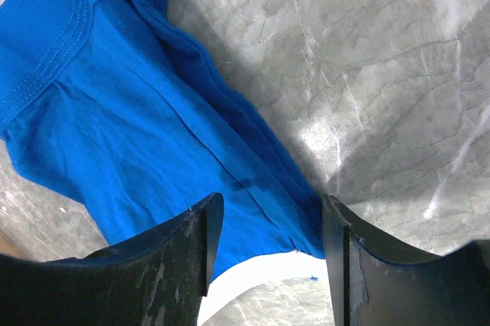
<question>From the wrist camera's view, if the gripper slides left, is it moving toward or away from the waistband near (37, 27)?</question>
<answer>toward</answer>
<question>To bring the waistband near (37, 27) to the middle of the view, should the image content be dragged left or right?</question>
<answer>right</answer>
